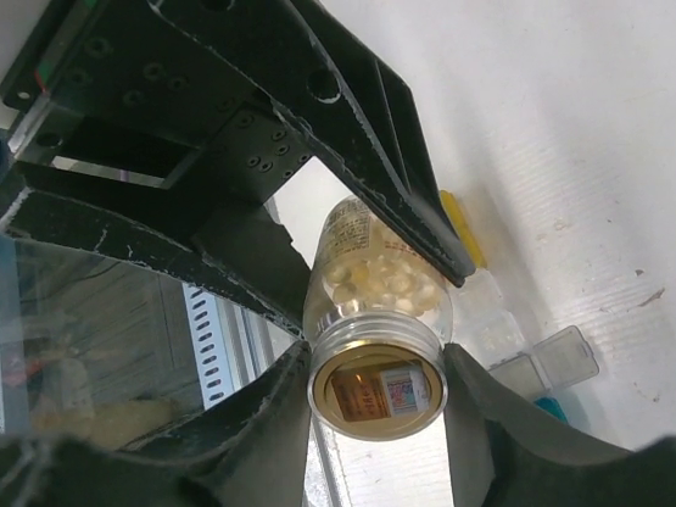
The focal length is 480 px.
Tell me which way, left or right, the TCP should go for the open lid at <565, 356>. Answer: Right.
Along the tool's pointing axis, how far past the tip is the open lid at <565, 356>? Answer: 5.4 centimeters.
